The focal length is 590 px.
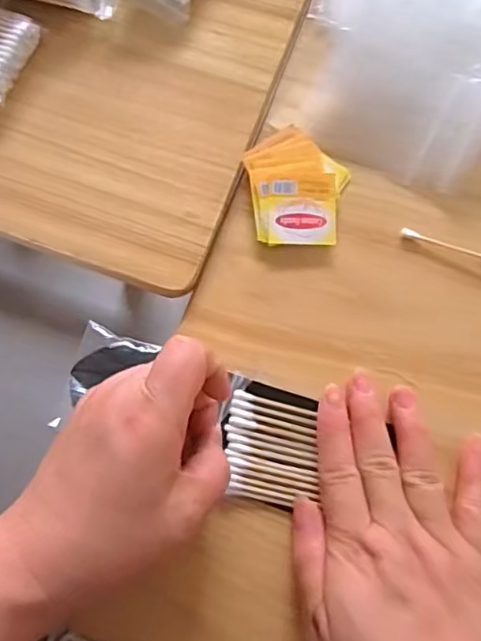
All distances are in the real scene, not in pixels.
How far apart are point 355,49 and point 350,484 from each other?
24.9cm

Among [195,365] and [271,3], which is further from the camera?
[271,3]

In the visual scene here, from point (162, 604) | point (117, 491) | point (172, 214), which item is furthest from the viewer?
point (172, 214)

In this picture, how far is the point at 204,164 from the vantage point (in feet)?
1.16

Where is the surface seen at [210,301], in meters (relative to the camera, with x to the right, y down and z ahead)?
(-0.018, -0.011, 0.339)

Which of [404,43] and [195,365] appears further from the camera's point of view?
[404,43]

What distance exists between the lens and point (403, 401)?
32.6cm

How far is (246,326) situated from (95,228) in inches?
4.12

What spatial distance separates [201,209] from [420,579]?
219 mm

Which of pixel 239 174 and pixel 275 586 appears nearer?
pixel 275 586

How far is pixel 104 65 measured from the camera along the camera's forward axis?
1.185 feet

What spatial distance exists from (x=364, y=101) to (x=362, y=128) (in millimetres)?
16

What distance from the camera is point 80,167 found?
345 millimetres

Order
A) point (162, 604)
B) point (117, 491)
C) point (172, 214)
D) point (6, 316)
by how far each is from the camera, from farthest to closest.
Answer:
point (6, 316) > point (172, 214) > point (162, 604) > point (117, 491)

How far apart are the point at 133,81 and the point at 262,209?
119mm

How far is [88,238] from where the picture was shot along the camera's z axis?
0.33 m

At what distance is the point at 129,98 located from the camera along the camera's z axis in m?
0.36

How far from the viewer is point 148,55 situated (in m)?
0.36

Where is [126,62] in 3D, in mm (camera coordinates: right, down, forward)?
(-73, -165, 363)

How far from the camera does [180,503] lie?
263 mm

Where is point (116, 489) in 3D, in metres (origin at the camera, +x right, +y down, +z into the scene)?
(-0.052, 0.070, 0.246)

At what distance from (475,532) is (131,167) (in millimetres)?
269

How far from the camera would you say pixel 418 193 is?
1.177ft
